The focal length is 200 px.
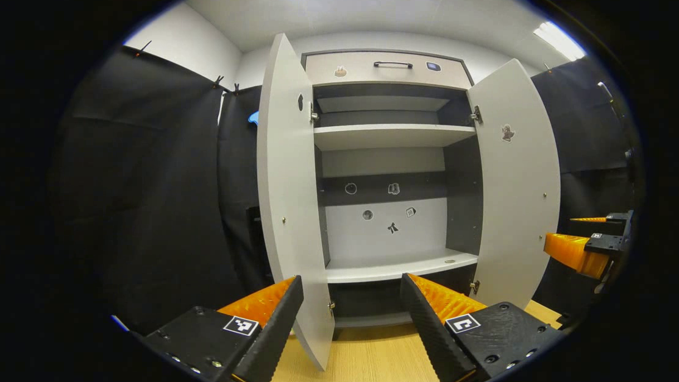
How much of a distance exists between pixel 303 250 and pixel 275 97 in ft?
0.882

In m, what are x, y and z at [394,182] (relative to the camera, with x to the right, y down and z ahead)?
(0.203, -0.037, 0.704)

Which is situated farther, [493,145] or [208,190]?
[208,190]

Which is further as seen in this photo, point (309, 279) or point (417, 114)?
point (417, 114)

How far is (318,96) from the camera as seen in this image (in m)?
0.498

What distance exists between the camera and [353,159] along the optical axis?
705 millimetres

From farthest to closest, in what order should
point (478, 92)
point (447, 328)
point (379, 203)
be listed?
point (379, 203), point (478, 92), point (447, 328)

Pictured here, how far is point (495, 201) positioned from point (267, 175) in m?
0.494

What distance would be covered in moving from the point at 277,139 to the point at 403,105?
52.6cm

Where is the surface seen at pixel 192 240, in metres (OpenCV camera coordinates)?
(-0.649, 0.237, 0.647)

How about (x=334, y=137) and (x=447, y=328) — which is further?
(x=334, y=137)

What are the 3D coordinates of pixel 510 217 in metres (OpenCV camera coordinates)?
(0.386, 0.066, 0.313)

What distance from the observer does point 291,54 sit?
0.256 m

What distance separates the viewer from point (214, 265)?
72.5 centimetres

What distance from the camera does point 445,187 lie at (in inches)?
27.28

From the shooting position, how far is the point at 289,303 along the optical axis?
112mm

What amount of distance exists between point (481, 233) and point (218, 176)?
44.11 inches

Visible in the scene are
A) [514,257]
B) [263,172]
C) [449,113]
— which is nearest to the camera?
[263,172]

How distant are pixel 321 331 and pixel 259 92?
117.3 cm

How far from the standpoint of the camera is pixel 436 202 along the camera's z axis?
0.699 meters

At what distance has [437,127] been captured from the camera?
0.417 meters

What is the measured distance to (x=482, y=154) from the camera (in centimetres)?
40.7

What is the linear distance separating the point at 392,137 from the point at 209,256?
3.062ft
